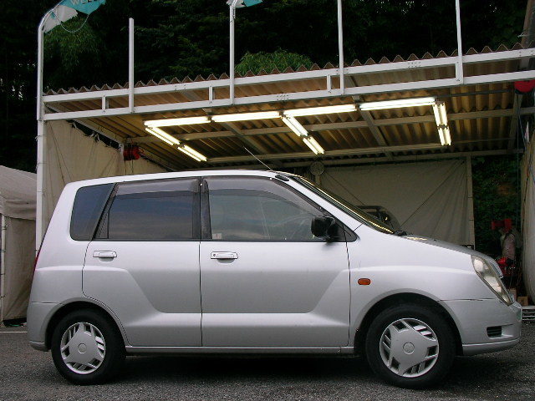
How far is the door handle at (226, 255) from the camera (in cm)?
526.7
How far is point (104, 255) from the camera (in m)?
5.500
